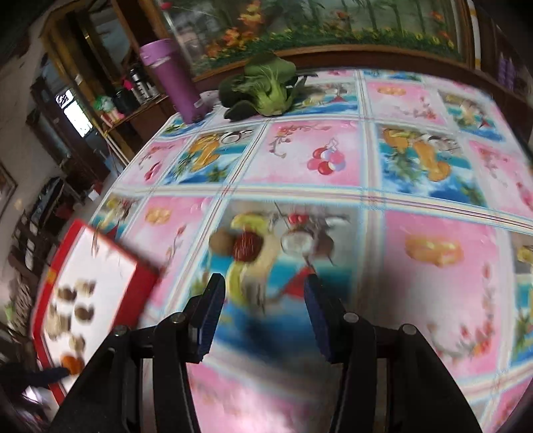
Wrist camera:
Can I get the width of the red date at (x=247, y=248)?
about 2.1 centimeters
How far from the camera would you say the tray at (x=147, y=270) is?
about 16.2 centimeters
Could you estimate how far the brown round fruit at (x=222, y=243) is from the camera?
about 15.4 centimeters
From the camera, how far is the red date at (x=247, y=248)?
about 14.9 centimeters
